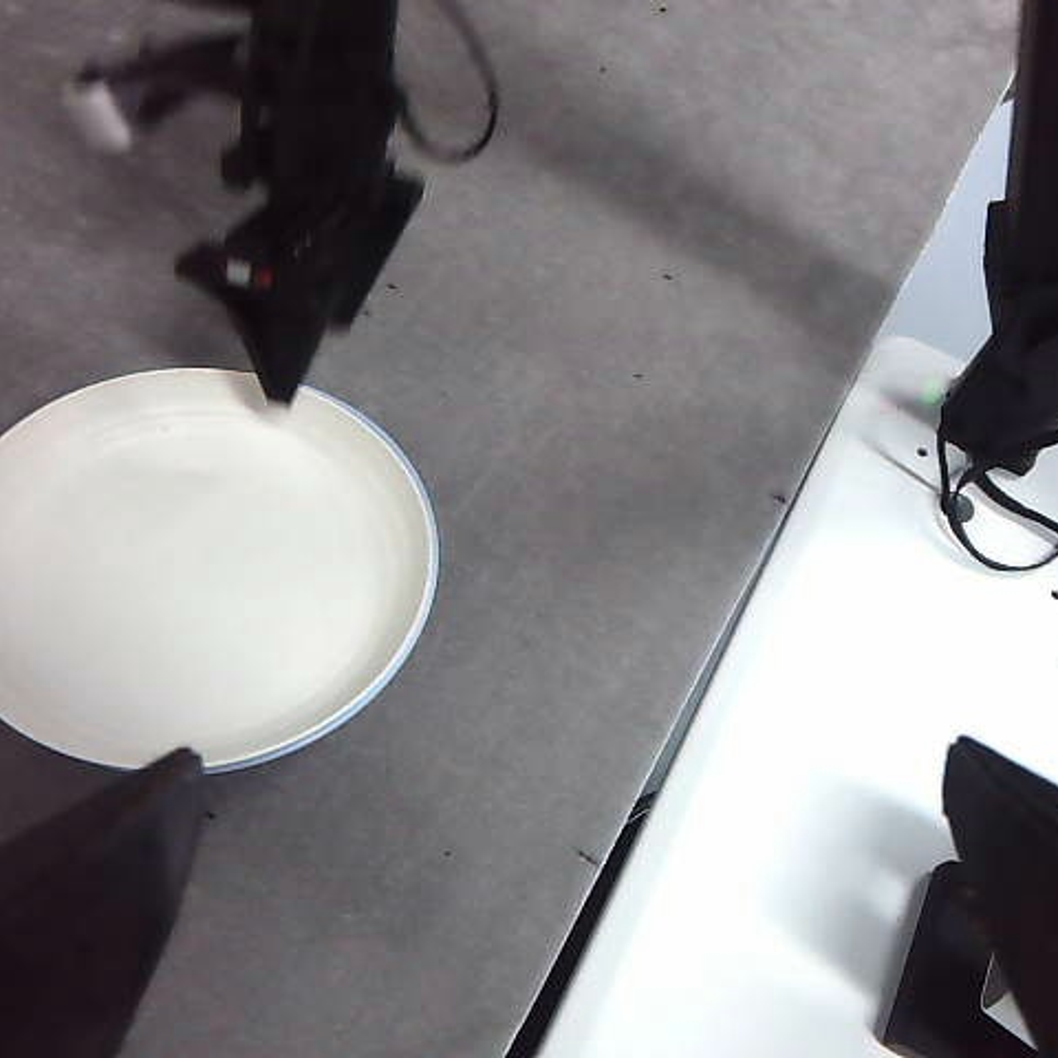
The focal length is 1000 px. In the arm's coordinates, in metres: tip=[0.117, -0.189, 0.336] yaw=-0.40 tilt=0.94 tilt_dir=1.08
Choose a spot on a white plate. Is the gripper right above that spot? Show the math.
White plate: at (181, 560)
Spot straight below the gripper: (490, 1052)
Offset right in the image ≈ -0.152 m
Offset up in the image ≈ 0.200 m
Image right, in the arm's axes = (cos(yaw), sin(yaw)) = (cos(-0.40), sin(-0.40)) = (0.921, -0.389)
Image up, in the arm's axes = (-sin(yaw), cos(yaw)) = (0.389, 0.921)
Move = offset right × image right + offset up × image up = -0.152 × (0.921, -0.389) + 0.200 × (0.389, 0.921) = (-0.062, 0.243) m
Target = tip + move = (0.117, -0.189) + (-0.062, 0.243) = (0.055, 0.054) m
Distance to move = √((-0.062)² + 0.243²) = 0.251 m
Lined up (within 0.02 m)? 0.251 ≥ 0.02, so no
